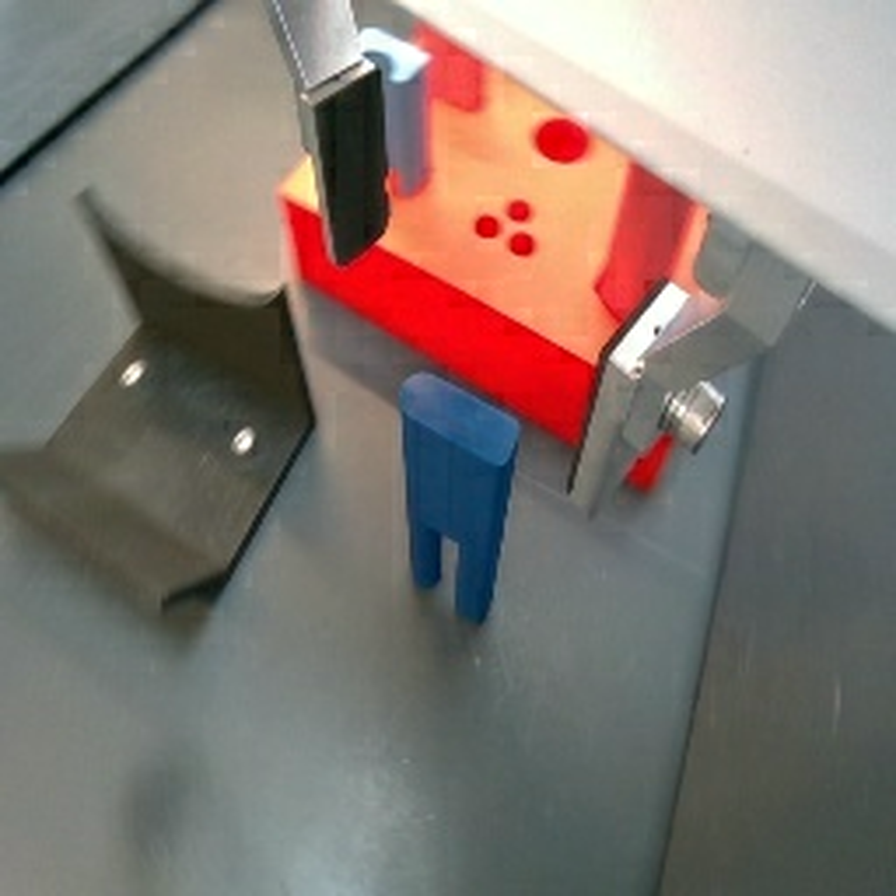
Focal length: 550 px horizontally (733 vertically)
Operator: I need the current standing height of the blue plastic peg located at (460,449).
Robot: 100 millimeters
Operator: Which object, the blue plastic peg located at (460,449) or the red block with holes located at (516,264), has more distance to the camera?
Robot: The red block with holes
